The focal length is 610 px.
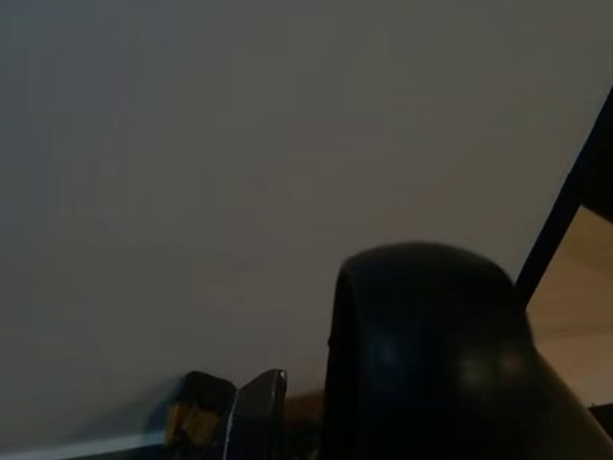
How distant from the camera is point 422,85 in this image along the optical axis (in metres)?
0.45

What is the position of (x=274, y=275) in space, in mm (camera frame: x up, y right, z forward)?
(-39, -30, 523)

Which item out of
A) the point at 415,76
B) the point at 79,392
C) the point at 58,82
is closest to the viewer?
the point at 58,82

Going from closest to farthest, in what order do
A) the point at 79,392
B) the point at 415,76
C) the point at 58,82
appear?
1. the point at 58,82
2. the point at 415,76
3. the point at 79,392

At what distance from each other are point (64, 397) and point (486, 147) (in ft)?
1.43

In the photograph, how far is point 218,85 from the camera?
407 mm

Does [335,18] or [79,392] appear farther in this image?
[79,392]

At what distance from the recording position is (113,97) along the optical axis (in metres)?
0.39

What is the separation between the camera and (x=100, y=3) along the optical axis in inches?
14.07

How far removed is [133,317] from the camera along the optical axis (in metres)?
0.51

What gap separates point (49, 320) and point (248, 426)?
45.5 centimetres

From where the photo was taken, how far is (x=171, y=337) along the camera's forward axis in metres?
0.54

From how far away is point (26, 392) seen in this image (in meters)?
0.53

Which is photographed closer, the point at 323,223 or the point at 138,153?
the point at 138,153

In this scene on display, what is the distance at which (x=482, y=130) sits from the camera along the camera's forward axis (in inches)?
19.46

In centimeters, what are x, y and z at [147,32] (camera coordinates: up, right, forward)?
(11.9, -9.8, 37.4)

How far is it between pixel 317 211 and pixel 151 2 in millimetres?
203

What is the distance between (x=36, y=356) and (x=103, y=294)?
0.09 meters

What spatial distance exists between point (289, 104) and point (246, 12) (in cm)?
7.0

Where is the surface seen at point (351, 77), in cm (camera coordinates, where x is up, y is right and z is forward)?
(10.5, 2.9, 43.1)

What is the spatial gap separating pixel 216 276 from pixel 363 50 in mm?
214

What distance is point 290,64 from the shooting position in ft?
1.35

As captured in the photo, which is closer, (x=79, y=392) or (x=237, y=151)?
(x=237, y=151)
